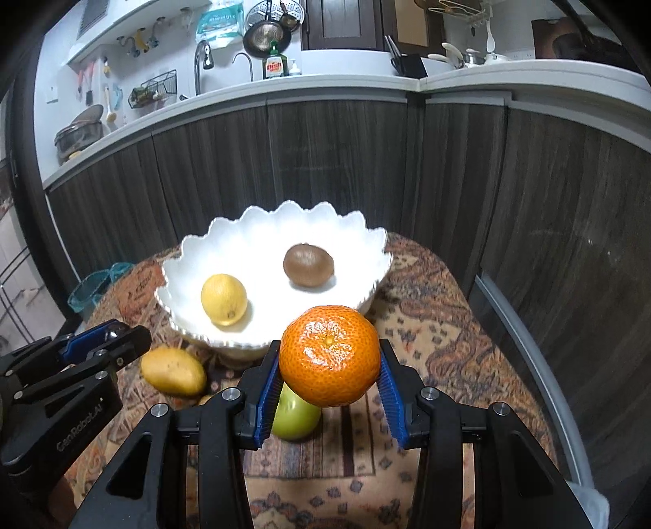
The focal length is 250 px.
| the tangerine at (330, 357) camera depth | 91 mm |
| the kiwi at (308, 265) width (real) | 64 mm |
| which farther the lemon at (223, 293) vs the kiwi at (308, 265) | the kiwi |
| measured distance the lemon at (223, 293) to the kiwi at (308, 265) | 106 mm |
